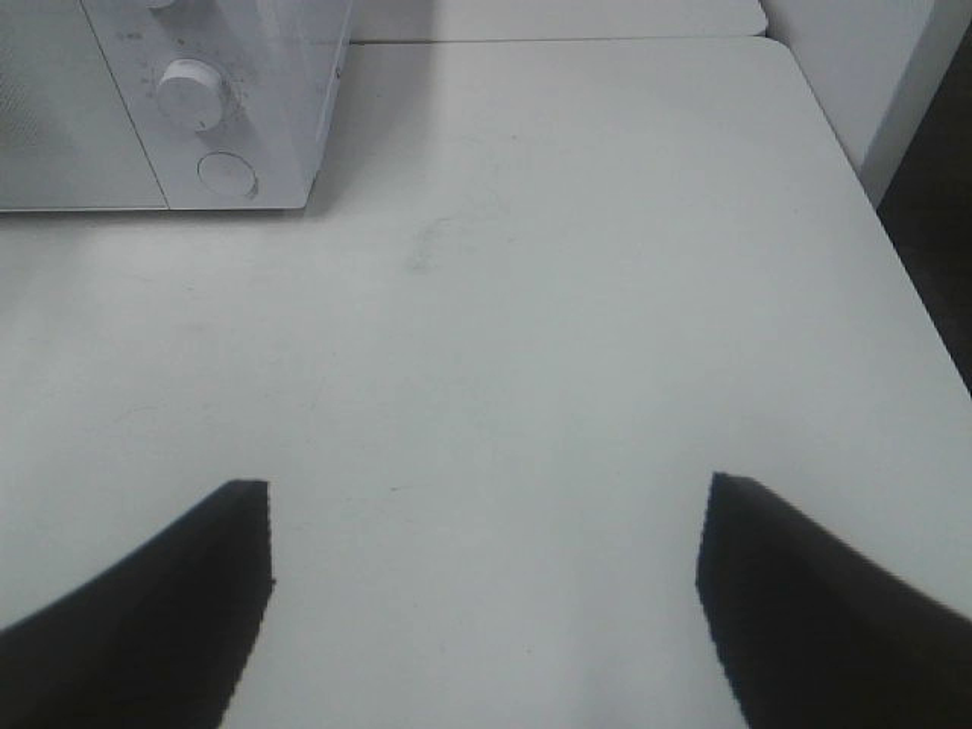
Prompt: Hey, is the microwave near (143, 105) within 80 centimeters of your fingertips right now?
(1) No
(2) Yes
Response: 2

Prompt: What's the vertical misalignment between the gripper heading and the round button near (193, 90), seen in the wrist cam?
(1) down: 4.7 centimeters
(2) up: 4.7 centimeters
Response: 2

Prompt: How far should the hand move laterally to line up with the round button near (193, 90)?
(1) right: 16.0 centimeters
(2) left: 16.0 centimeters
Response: 2

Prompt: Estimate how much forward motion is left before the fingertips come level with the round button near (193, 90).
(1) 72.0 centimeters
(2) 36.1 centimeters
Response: 2

